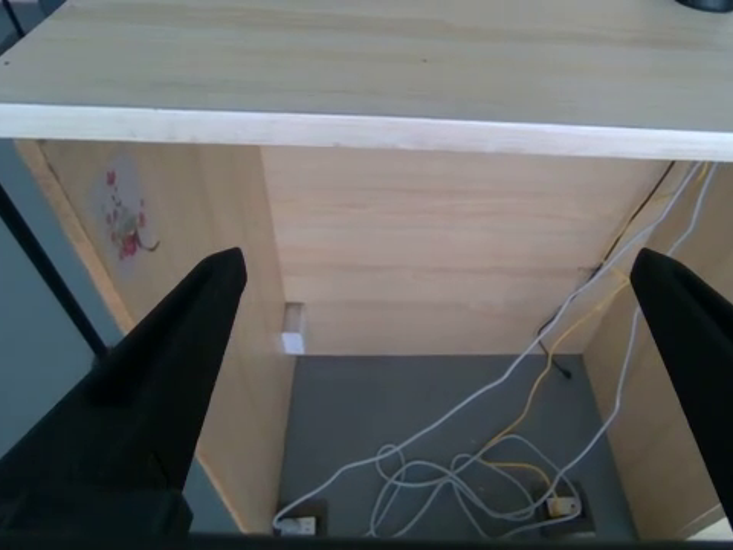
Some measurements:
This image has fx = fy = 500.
Along the camera's viewing axis, the desk near x=374, y=92 is 248mm out.
The distance from the camera to pixel x=637, y=115 is 246mm.
The range from the camera to pixel x=611, y=239 is 981mm.
